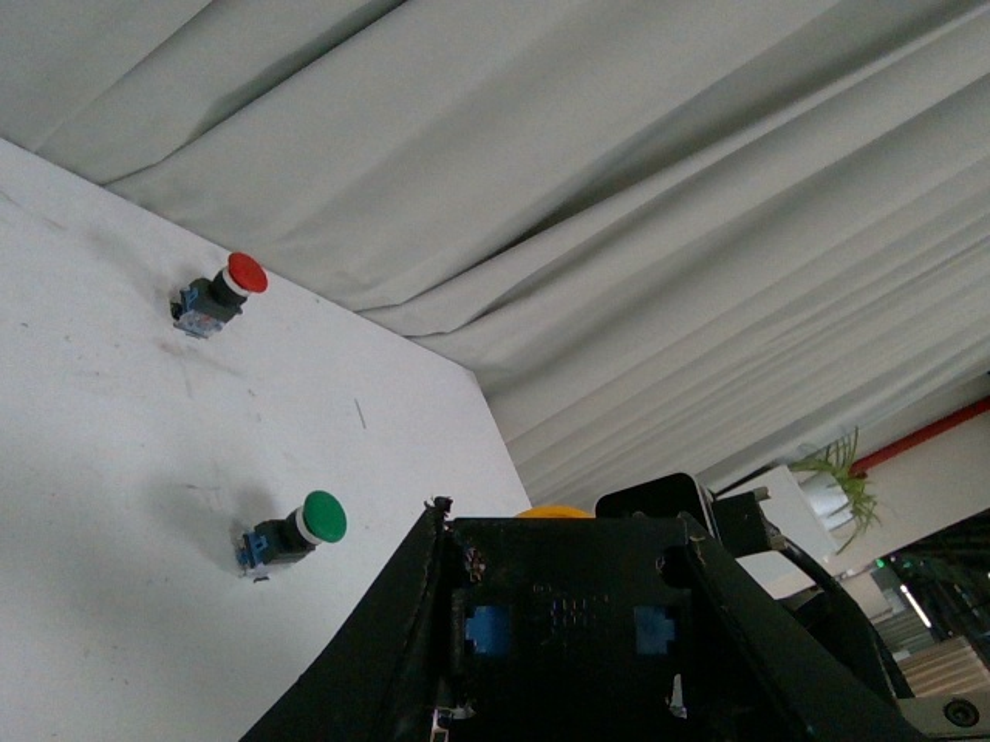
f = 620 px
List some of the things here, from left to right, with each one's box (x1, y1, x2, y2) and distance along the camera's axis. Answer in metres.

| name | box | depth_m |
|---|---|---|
| grey curtain | [0, 0, 990, 505] | 0.889 |
| red push button | [227, 252, 268, 294] | 0.493 |
| green push button | [303, 490, 346, 543] | 0.420 |

